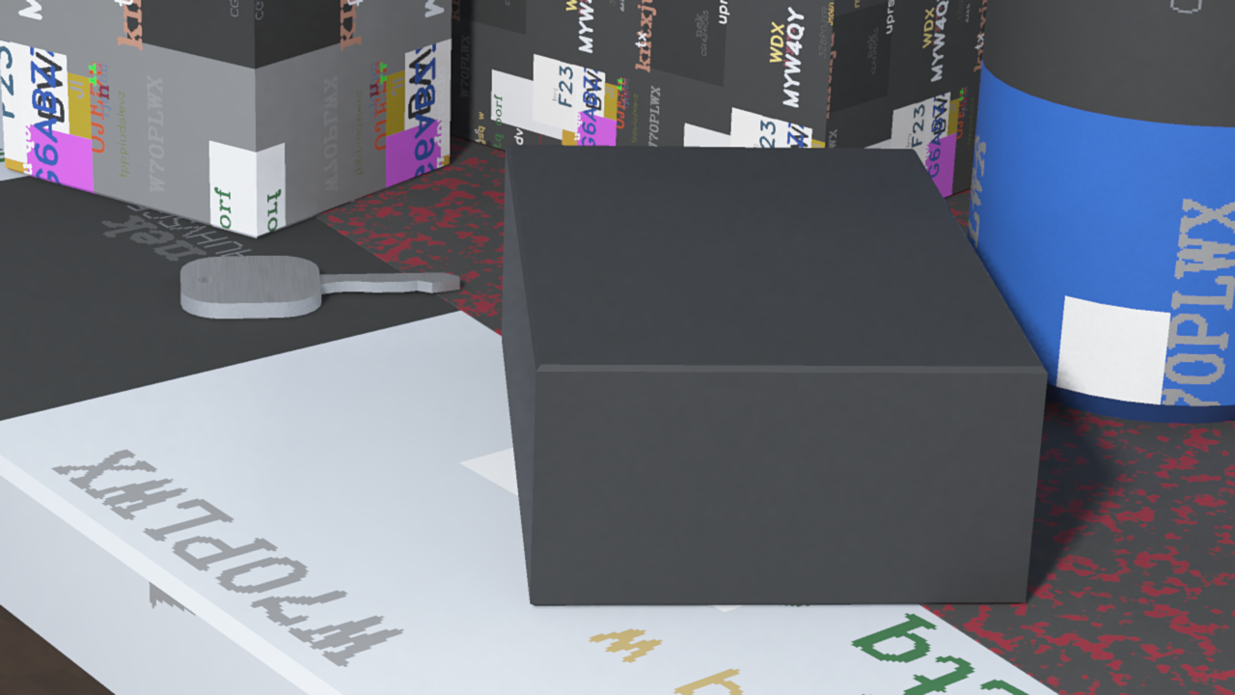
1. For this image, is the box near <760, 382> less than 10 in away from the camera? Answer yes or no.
No.
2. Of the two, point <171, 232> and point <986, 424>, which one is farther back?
Point <171, 232>.
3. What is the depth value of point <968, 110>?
Around 25 in.
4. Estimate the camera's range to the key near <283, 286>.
Around 22 in.
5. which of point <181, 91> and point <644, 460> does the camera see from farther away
Point <181, 91>.
